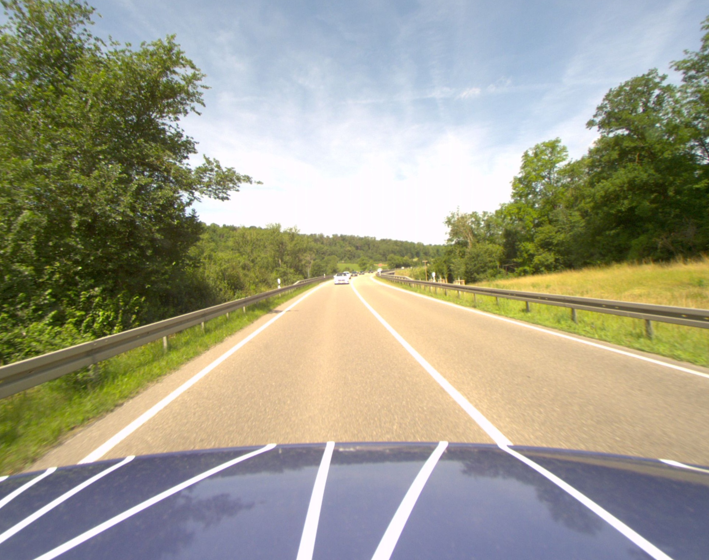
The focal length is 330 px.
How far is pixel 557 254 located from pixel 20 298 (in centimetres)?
5676

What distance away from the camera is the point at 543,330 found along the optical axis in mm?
9215

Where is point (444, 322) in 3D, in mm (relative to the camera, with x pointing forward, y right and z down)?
(11017, 2831, 1379)

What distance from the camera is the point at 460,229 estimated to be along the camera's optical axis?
75.7 m

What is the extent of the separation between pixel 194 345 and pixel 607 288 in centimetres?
2993

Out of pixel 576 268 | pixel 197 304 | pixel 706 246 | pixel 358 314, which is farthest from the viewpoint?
pixel 576 268

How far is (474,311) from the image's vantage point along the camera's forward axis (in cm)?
1337

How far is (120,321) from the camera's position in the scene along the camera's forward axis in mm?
8470

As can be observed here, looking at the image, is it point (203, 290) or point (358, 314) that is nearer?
point (358, 314)

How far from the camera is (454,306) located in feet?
50.5

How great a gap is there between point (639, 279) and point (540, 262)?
2345 cm

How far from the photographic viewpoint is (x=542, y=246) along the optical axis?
51.8 m

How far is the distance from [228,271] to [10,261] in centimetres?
1527

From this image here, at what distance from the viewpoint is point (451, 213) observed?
243ft

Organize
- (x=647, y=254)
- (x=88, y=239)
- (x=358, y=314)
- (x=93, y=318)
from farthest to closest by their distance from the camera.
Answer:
1. (x=647, y=254)
2. (x=358, y=314)
3. (x=88, y=239)
4. (x=93, y=318)

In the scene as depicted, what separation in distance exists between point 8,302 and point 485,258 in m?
67.4

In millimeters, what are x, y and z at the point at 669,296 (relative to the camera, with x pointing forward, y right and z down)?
(22295, 19442, 1006)

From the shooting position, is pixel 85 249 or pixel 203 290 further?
pixel 203 290

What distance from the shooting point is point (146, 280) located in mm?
9391

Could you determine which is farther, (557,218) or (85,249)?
(557,218)

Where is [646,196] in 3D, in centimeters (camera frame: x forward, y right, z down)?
(3568, 2913, -842)

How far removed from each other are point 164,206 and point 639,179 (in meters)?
42.9

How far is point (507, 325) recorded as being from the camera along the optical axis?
33.8 ft
